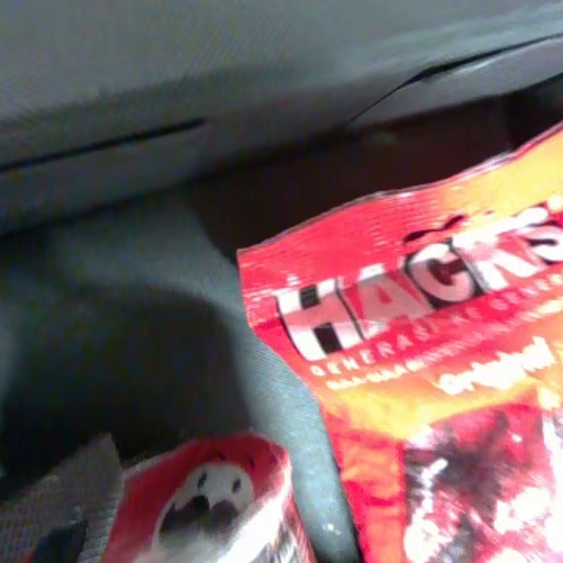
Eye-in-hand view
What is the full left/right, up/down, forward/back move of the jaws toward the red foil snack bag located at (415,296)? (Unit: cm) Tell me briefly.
I'd say 1.9 centimetres right, 0.8 centimetres up and 5.1 centimetres forward.
